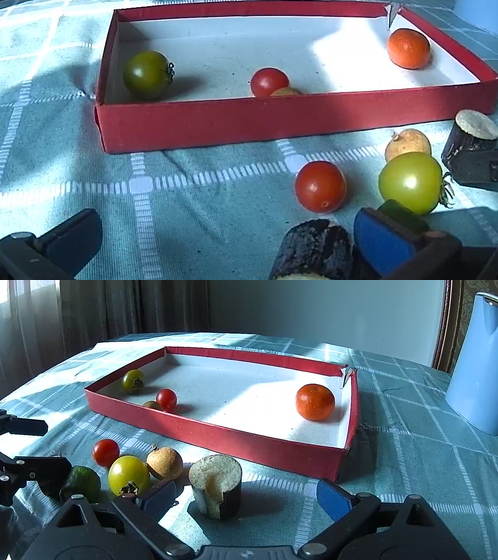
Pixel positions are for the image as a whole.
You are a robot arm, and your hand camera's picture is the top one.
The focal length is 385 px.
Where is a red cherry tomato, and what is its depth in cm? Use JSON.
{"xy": [269, 82], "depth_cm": 26.0}
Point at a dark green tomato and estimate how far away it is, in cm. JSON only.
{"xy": [147, 74], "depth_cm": 25.7}
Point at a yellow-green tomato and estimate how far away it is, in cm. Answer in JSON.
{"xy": [411, 183], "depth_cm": 17.5}
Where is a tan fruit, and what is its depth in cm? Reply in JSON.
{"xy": [407, 144], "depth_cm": 20.3}
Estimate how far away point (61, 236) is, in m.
0.104
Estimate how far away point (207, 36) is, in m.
0.376
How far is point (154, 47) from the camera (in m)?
0.353
